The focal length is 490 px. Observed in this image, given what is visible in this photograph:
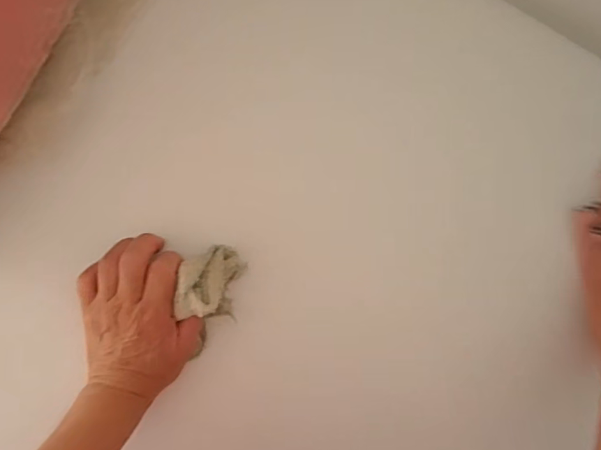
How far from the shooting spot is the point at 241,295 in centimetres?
54.8

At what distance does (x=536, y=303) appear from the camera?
473 mm

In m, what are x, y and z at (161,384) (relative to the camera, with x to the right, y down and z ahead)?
(-0.114, 0.130, 0.400)

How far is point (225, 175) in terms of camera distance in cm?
53.2

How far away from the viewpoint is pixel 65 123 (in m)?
0.423

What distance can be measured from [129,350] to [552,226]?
41.7 cm

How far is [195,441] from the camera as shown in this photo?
1.664 feet

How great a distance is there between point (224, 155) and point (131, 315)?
0.693 ft

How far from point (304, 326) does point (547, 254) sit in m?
0.261

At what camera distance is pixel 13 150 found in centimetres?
40.3

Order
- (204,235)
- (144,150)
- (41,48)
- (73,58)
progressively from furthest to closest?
(204,235) > (144,150) > (73,58) > (41,48)

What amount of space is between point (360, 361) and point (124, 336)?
9.97 inches

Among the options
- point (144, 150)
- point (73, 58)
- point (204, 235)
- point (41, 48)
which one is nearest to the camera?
point (41, 48)

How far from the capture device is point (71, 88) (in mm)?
418

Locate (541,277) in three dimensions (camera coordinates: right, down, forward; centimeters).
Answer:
(23.7, 5.2, 48.1)

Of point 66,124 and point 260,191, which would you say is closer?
point 66,124

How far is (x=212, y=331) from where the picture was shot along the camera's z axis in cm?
53.7

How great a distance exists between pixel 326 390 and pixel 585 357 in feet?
0.828

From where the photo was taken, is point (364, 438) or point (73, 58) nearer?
point (73, 58)

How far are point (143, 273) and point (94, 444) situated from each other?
0.416 feet

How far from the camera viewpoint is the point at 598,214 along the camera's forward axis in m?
0.476

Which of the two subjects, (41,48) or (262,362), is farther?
(262,362)

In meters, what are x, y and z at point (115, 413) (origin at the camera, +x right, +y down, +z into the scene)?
(-0.138, 0.141, 0.367)
